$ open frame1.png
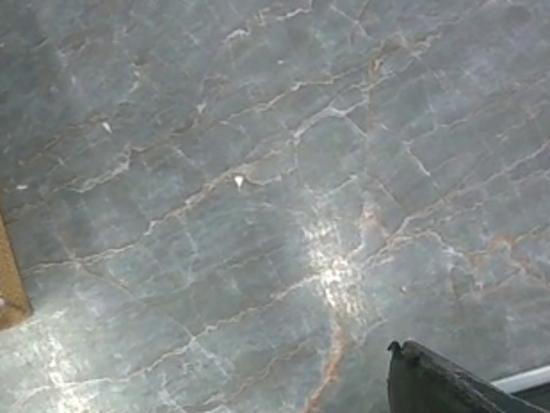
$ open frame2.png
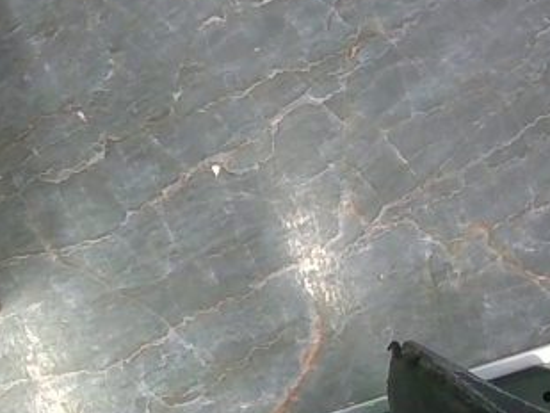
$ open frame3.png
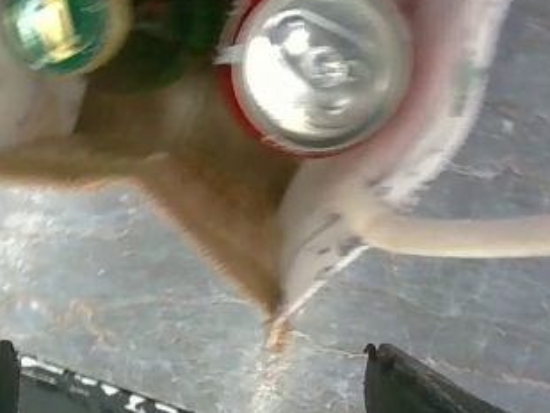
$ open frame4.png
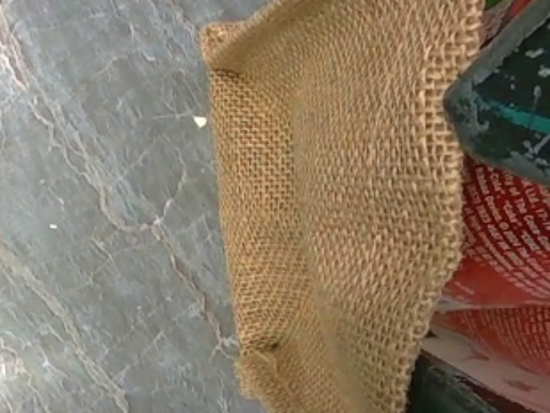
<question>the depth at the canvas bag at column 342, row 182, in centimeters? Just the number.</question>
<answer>15.2</answer>
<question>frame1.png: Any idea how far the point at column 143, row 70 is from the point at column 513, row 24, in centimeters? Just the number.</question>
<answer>19.8</answer>
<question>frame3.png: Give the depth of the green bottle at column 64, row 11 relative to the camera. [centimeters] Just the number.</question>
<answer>15.6</answer>
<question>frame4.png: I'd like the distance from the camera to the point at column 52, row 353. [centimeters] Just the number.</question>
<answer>24.6</answer>
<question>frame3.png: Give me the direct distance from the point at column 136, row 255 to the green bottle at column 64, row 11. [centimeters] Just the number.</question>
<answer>22.2</answer>
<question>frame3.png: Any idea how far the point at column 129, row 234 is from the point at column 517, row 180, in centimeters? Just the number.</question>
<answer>19.7</answer>
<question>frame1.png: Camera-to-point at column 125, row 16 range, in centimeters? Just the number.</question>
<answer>38.5</answer>
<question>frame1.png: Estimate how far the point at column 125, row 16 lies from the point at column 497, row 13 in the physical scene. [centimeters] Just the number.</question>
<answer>19.7</answer>
